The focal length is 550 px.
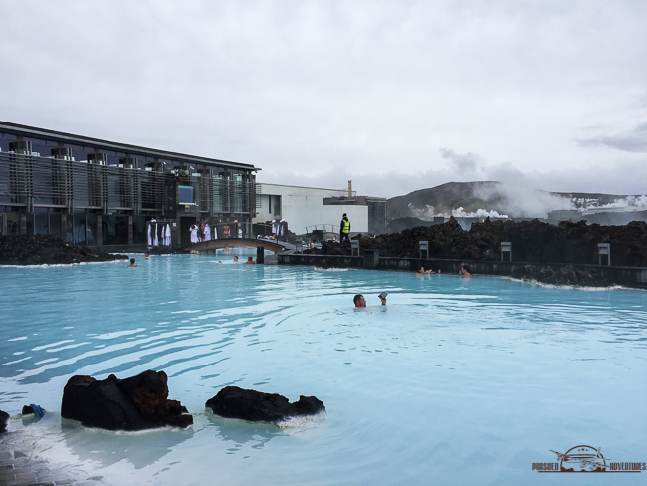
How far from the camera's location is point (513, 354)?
8.14 meters

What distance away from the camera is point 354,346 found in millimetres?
8766

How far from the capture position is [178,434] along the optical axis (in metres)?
4.90

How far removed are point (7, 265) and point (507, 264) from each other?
20946 mm

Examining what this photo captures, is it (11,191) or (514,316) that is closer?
(514,316)

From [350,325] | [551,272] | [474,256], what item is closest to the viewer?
[350,325]

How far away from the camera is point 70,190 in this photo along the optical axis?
1297 inches

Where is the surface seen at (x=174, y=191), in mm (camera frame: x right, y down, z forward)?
(-10686, -3681, 39750)

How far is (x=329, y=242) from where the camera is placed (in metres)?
26.0

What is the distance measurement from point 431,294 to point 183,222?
93.0 feet

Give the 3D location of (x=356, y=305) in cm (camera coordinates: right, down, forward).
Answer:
(72, 135, 1202)

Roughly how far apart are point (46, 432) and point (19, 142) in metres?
30.0

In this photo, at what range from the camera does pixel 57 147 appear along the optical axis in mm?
32750

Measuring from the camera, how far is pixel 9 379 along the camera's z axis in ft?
22.2

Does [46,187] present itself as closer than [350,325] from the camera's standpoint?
No

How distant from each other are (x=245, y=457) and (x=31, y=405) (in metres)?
2.35

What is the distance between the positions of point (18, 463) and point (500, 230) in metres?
19.5

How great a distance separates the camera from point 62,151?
32906 mm

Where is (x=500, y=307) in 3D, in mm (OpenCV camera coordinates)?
(4027, 1463, 12617)

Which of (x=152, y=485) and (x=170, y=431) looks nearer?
(x=152, y=485)

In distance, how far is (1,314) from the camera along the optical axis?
11875 mm

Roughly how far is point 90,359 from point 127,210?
103 feet

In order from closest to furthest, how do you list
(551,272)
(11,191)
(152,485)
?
1. (152,485)
2. (551,272)
3. (11,191)
